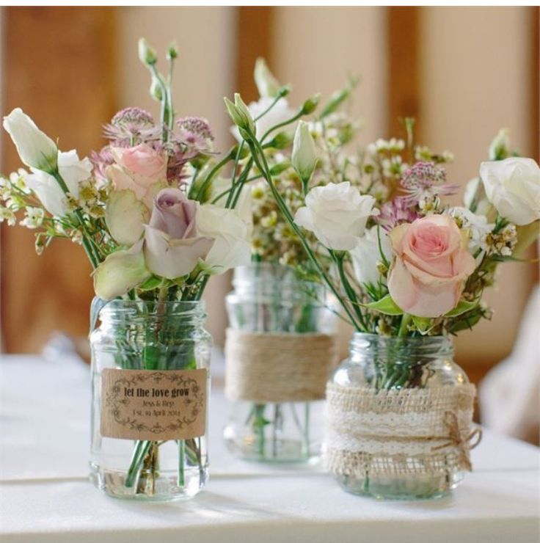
Compare the glass jar located at (150, 400) with the jar with burlap wrap located at (276, 364): which one is closer to the camera?

The glass jar.

I need the width of the flower bouquet located at (401, 293). Give it in mm.

130 millimetres.

Hey, how wide's the jar with burlap wrap located at (276, 364)? Give it in mm.

80 millimetres.

Length of the glass jar located at (150, 400) (longest side)? Give it in mm.

121 millimetres.

distance from camera to the green stem located at (293, 224)? Give it in mm.

834 millimetres.

Find the true width of the twine bow. Give it in mm.

34 millimetres.

The glass jar located at (150, 400) — how wide is it in reality? Give it in mm.

70 millimetres.

